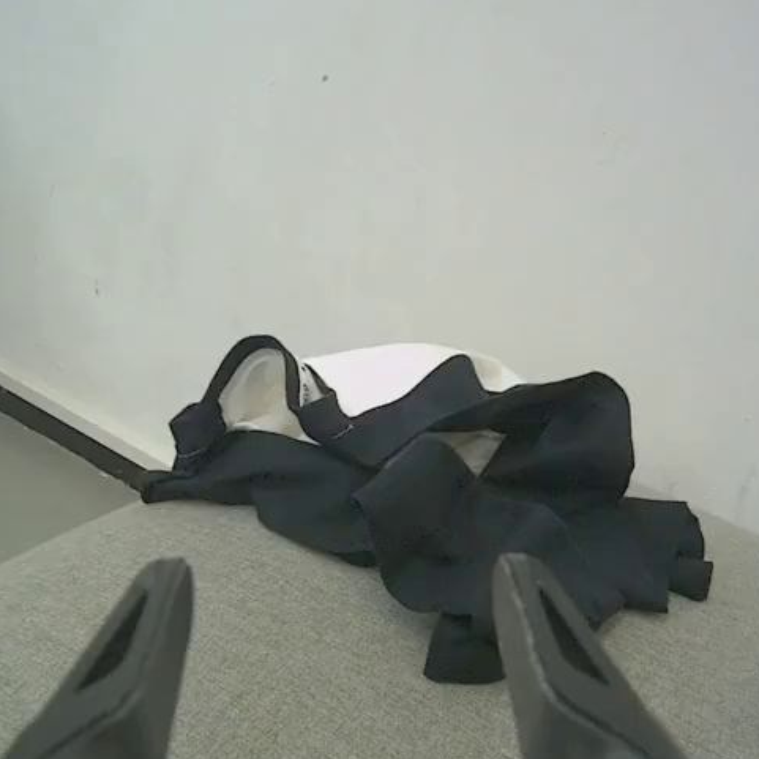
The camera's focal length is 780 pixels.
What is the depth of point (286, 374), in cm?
44.0
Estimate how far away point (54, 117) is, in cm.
100.1
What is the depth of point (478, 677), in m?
0.323
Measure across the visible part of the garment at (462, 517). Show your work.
True size ≈ 29.7 cm
Opposite edges: (173, 468), (702, 558)
Size in the image = √((702 − 173)² + (558 − 468)²) = 537 px
